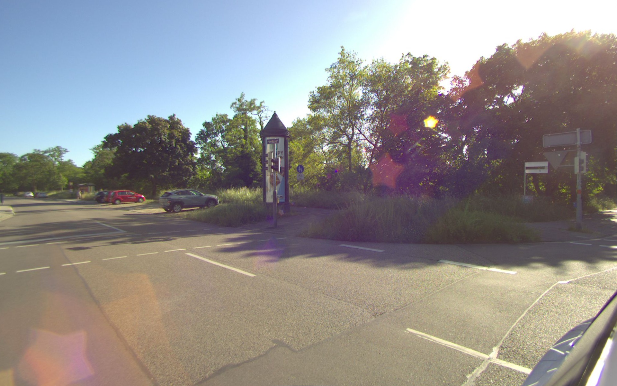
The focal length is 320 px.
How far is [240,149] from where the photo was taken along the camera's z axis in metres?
35.5

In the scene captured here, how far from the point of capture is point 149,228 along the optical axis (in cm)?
1265

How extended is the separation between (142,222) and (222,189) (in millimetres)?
17955

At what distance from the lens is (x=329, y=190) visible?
24129 mm

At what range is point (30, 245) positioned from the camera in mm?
9133

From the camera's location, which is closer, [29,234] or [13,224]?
[29,234]

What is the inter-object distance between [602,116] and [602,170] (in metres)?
12.8

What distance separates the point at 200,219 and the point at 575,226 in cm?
1677

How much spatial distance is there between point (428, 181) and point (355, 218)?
13.4 metres

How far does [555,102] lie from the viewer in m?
20.0

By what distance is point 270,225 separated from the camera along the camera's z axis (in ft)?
44.0

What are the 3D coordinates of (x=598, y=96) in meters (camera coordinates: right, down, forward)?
(17.41, -5.26, 18.92)

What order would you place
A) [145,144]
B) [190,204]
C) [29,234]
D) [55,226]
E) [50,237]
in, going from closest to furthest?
[50,237] → [29,234] → [55,226] → [190,204] → [145,144]

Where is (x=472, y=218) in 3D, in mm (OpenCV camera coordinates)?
(5305, 894, 10065)

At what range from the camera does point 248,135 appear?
38208 millimetres

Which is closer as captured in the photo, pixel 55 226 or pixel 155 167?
pixel 55 226

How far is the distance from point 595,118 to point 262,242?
21295 millimetres

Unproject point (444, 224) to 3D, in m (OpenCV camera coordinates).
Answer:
(4.34, 1.04, 9.91)

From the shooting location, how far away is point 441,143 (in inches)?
976

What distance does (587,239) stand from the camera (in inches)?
397

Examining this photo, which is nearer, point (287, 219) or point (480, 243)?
point (480, 243)

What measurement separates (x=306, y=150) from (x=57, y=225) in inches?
650

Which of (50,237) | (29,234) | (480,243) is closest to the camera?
(480,243)
